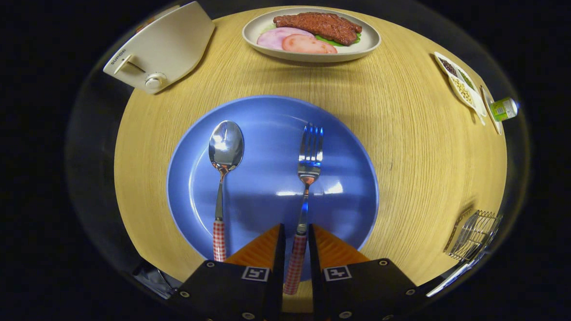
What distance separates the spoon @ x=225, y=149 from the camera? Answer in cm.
About 14.6 cm.
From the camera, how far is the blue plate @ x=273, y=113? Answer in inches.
About 5.6 in.
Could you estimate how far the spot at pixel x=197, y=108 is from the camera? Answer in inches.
About 6.7 in.
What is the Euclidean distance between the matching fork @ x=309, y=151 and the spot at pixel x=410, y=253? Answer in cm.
About 20.7 cm.
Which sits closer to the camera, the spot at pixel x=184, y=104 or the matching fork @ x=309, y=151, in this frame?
The matching fork @ x=309, y=151.
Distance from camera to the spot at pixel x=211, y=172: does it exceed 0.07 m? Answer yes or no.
Yes.
